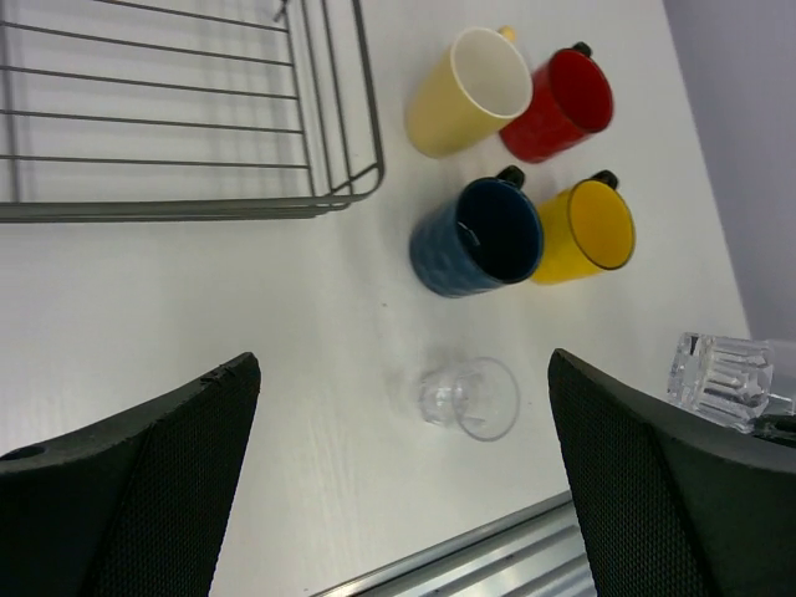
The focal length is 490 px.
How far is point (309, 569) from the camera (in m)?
0.355
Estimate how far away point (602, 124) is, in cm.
48.6
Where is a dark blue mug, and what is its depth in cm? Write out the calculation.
Position in the image: (499, 251)
Edge pixels: (410, 260), (537, 216)
Size in pixels = sqrt((537 - 410)^2 + (260 - 216)^2) = 134 px
True size ≈ 11.5 cm
Distance from the camera = focal length * true size / size in pixels = 490 * 11.5 / 134 = 42.1 cm
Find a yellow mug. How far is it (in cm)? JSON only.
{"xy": [454, 87], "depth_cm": 38.3}
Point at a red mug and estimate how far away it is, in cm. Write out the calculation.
Position in the image: (567, 124)
Edge pixels: (500, 132), (604, 78)
Size in pixels = sqrt((604 - 500)^2 + (132 - 78)^2) = 117 px
True size ≈ 11.6 cm
Distance from the camera = focal length * true size / size in pixels = 490 * 11.6 / 117 = 48.6 cm
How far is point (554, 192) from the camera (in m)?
0.550
